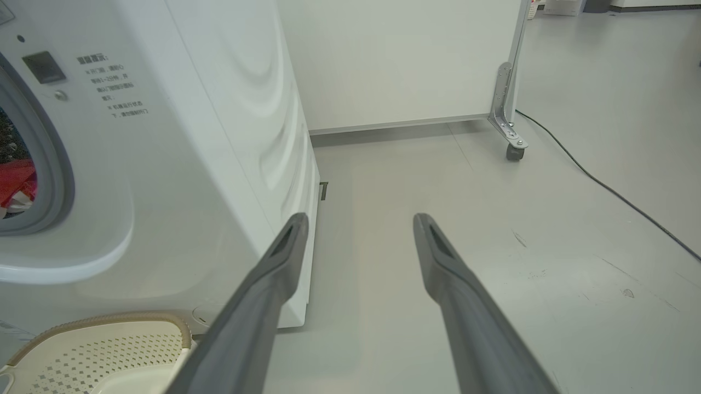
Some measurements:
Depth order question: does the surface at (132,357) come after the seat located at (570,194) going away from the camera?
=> seat not visible
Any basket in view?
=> yes
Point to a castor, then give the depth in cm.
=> (509,148), 78.4 cm
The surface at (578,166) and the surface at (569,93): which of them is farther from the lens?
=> surface at (569,93)
